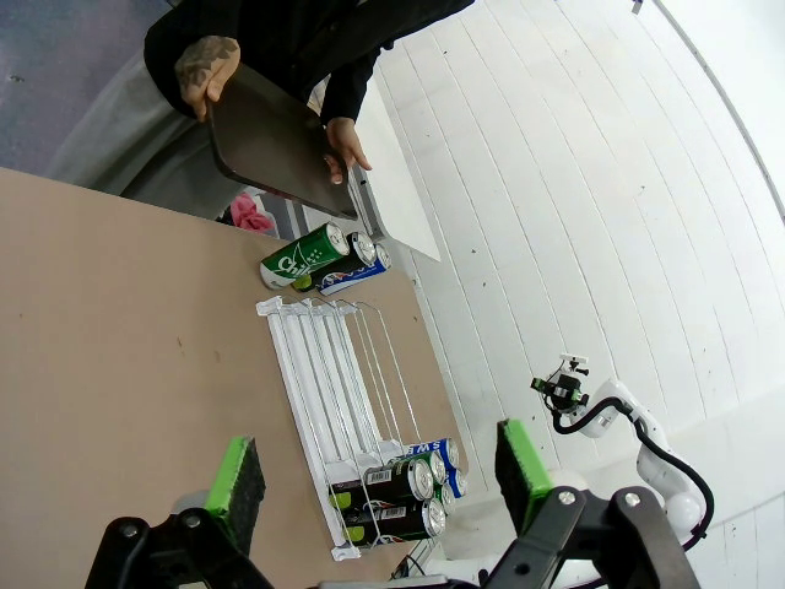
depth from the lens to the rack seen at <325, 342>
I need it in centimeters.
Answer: 71.5 cm.
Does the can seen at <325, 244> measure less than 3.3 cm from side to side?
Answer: Nope.
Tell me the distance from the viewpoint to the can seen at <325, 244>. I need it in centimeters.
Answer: 58.1 cm.
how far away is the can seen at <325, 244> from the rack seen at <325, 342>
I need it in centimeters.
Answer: 19.6 cm.
